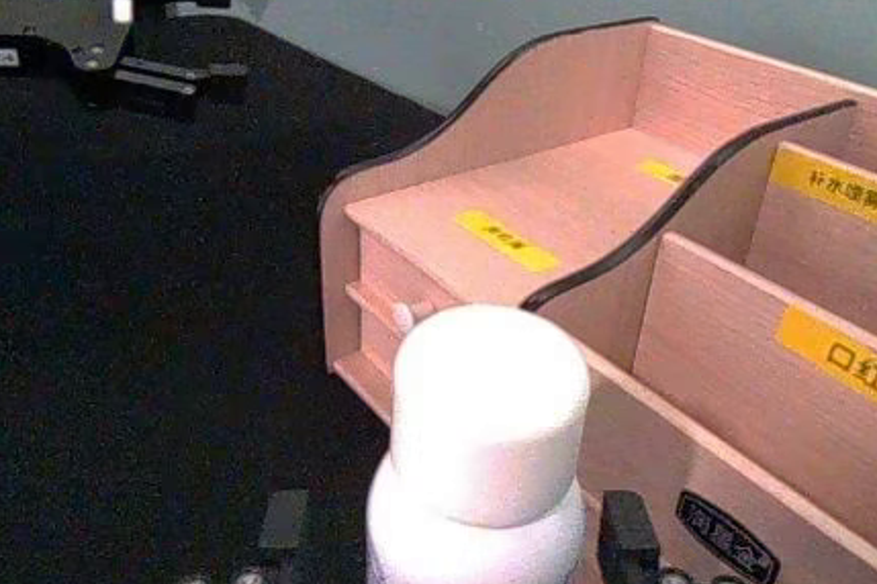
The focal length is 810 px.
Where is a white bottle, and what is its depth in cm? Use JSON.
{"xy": [475, 497], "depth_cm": 13.7}
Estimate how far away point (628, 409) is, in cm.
22.5
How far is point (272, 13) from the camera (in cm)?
82.7
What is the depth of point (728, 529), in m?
0.20
